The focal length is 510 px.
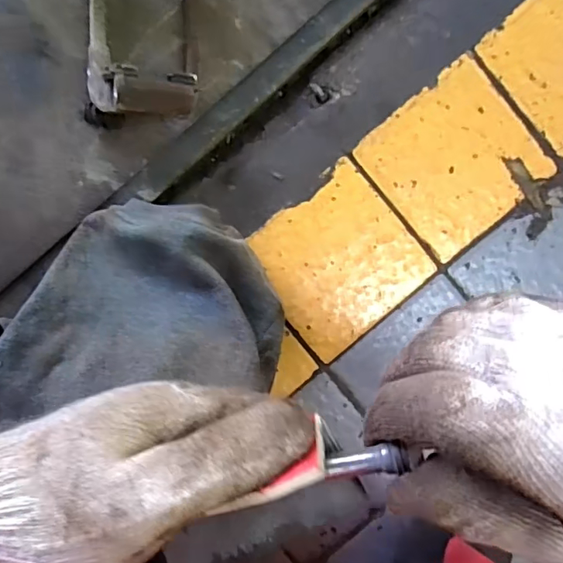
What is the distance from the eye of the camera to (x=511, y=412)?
17.3cm

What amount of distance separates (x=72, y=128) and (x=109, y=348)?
0.244 m

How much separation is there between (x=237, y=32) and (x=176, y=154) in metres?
0.136

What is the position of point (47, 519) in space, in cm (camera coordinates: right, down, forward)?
(-8.0, 8.1, 16.0)

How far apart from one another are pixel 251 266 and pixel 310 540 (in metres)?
0.292

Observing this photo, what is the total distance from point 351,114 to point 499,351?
1.289 ft

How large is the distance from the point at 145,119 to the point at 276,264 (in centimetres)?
19.8

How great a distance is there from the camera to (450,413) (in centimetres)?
17.4

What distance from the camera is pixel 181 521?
171mm

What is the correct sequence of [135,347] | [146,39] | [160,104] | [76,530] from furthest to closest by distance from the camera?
[146,39] > [160,104] > [135,347] > [76,530]

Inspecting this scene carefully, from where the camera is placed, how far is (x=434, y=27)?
1.798 ft

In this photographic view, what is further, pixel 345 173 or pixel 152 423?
pixel 345 173

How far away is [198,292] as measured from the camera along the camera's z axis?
44.3cm

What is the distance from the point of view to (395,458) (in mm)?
192

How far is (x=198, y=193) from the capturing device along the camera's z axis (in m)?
0.539

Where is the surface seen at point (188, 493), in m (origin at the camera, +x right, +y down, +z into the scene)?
(-0.033, 0.074, 0.170)

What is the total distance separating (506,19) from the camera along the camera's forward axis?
0.544 meters

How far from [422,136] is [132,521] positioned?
471mm

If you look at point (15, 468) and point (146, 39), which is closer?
point (15, 468)

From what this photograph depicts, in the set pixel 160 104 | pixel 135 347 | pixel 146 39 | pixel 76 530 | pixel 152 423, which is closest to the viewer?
pixel 76 530

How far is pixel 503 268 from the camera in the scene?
54.0 centimetres

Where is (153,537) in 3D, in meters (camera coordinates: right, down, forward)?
(-0.045, 0.090, 0.168)
